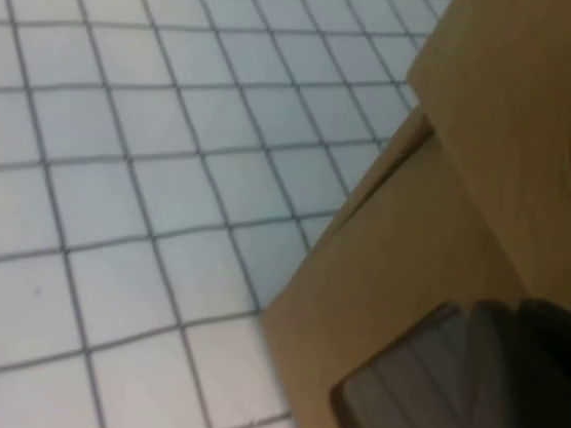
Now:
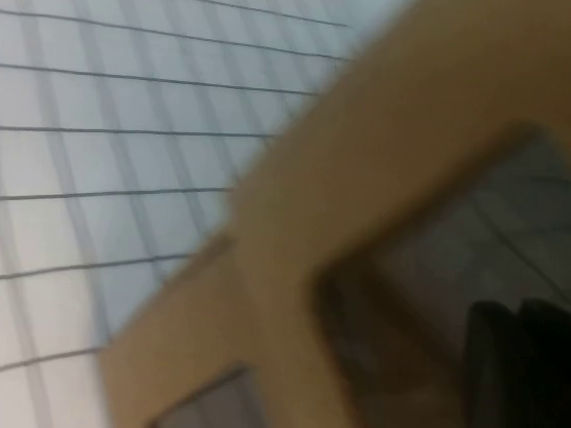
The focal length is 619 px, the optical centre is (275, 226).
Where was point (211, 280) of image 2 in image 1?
[375, 200]
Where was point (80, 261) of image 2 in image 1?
[223, 220]
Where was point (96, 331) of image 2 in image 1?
[249, 293]
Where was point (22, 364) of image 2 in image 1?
[177, 327]
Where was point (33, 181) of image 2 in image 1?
[169, 145]
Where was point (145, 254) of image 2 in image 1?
[286, 211]
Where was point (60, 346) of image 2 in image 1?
[210, 308]
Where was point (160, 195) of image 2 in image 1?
[298, 152]
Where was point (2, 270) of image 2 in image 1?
[146, 233]
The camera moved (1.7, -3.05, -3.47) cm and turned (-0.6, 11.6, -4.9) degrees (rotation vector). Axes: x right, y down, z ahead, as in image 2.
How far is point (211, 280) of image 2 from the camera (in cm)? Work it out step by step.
Same point in image 1: (375, 200)
Lens distortion: small
Without the rotation = (375, 200) rotated by (0.6, -11.6, 4.9) degrees = (251, 197)
Parallax in y = 197 - 280 = -83 px
Pixels from centre = 197 - 226 = -29 px
Depth = (focal length * move down - pixels from centre * move ahead) / parallax = (619 * (-3.05) - (-29) * (-3.47)) / (-83) = (-1887.95 - 100.63) / (-83) = -1988.58 / (-83) = 24.0 cm
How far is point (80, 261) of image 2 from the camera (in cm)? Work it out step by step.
Same point in image 1: (223, 220)
Lens distortion: small
Without the rotation = (223, 220) rotated by (0.6, -11.6, 4.9) degrees = (94, 203)
Parallax in y = 203 - 261 = -58 px
Pixels from centre = 203 - 226 = -23 px
Depth = (focal length * move down - pixels from centre * move ahead) / parallax = (619 * (-3.05) - (-23) * (-3.47)) / (-58) = (-1887.95 - 79.81) / (-58) = -1967.76 / (-58) = 33.9 cm
